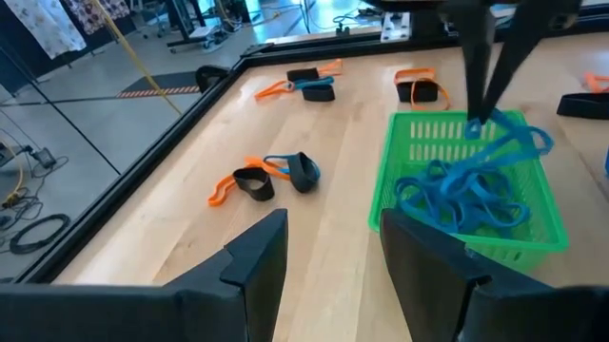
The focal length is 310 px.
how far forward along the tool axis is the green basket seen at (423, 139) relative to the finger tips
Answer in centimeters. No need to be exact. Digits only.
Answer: 20
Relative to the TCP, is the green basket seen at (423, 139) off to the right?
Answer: yes
